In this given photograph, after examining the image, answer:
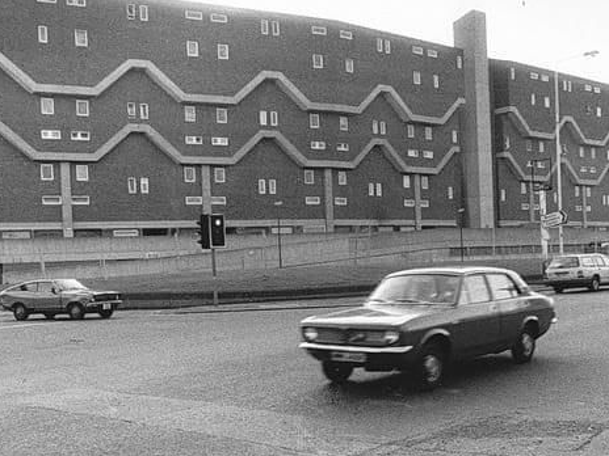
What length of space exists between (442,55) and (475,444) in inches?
2783

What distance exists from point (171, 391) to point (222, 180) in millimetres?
53070

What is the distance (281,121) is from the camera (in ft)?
212

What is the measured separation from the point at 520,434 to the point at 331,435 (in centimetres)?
173

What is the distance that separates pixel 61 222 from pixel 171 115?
1199cm

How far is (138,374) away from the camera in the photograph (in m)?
11.2

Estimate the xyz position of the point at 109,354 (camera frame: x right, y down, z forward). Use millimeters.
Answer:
(-3650, 2385, 14174)

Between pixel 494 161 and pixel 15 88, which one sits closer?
pixel 15 88

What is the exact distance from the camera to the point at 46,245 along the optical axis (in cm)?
5286

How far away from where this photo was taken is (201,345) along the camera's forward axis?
14790 millimetres

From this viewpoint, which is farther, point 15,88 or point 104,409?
point 15,88

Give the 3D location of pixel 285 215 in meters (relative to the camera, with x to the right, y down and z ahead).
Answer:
(-1.61, -1.08, 63.83)

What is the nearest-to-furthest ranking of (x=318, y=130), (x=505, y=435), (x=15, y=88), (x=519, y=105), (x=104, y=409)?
1. (x=505, y=435)
2. (x=104, y=409)
3. (x=15, y=88)
4. (x=318, y=130)
5. (x=519, y=105)

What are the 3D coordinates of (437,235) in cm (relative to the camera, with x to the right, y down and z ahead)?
(957, 52, 5204)

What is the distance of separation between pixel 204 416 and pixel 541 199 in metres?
27.3

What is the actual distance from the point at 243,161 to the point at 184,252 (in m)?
10.7

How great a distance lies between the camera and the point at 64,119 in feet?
187

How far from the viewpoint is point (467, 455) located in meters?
5.93

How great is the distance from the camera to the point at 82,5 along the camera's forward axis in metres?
57.0

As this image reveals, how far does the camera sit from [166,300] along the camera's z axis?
105 ft

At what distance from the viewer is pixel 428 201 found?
71751mm

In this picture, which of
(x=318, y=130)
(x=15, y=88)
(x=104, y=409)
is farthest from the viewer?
(x=318, y=130)

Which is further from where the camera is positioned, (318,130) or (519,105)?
(519,105)
